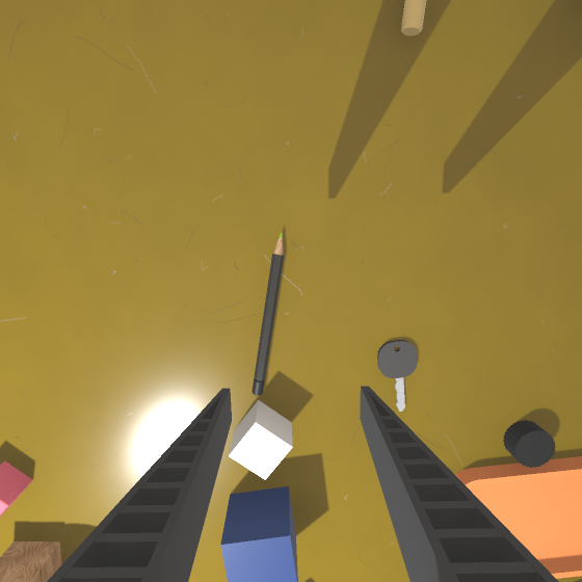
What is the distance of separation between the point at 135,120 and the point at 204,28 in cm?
6.7

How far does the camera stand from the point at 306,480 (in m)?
0.28

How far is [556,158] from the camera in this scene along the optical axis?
237 mm

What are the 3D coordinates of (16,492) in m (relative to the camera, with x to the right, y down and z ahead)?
(-0.189, 0.138, 0.255)

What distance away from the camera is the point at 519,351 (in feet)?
0.86

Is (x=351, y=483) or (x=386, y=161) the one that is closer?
(x=386, y=161)

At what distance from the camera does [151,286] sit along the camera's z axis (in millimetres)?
246

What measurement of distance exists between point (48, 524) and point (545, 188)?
424 mm

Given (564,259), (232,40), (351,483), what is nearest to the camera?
(232,40)

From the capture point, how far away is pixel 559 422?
27.3 cm

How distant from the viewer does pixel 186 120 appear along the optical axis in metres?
0.23

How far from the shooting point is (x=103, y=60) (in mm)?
220

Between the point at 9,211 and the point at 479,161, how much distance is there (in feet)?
0.98

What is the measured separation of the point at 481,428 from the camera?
10.72 inches

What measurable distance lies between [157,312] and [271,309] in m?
0.08

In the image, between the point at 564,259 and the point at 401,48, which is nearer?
the point at 401,48

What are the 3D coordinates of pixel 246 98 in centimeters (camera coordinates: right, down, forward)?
(-2.7, -11.7, 22.6)
